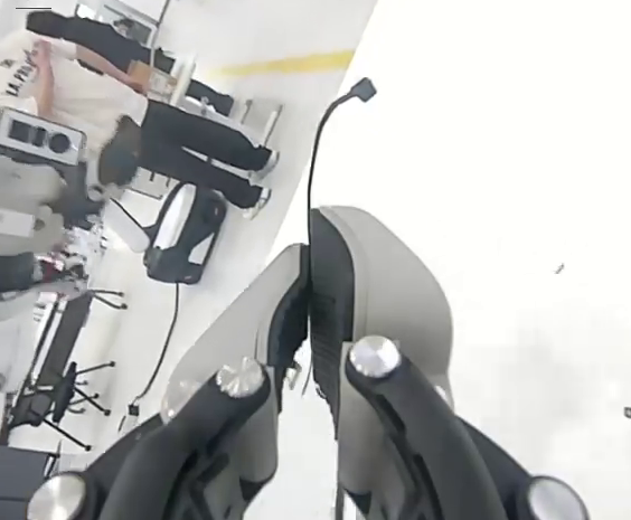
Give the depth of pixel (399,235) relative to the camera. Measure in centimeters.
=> Pixel (399,235) sits about 51 centimeters away.
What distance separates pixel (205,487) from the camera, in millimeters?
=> About 77 millimeters from the camera.
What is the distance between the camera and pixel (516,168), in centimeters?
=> Roughly 40 centimeters.
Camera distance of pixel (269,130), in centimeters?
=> Estimated at 301 centimeters.
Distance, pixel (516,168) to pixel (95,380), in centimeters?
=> Estimated: 479 centimeters.
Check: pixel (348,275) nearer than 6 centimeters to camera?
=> no
